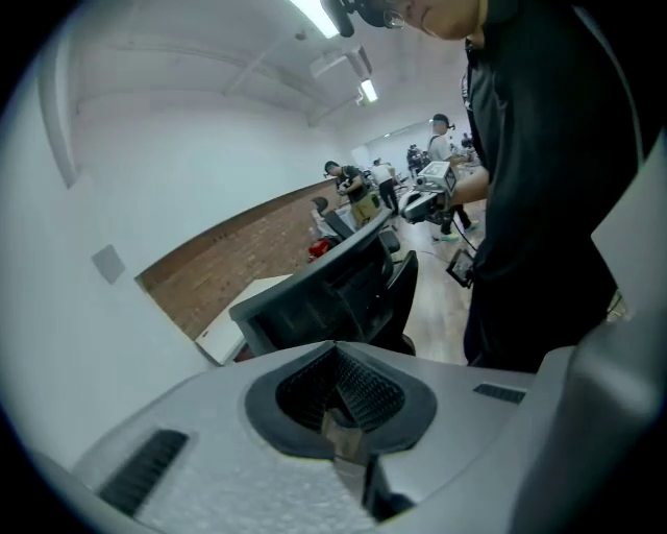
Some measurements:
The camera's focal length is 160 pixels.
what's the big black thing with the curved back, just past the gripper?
an office chair

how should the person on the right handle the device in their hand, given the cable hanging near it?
Keep a firm grip on the body and leave slack in the cable so it doesn't snag.

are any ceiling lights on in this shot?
yes, they're lit

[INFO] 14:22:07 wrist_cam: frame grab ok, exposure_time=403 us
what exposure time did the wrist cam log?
403 us

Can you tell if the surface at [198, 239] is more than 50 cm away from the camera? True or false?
True

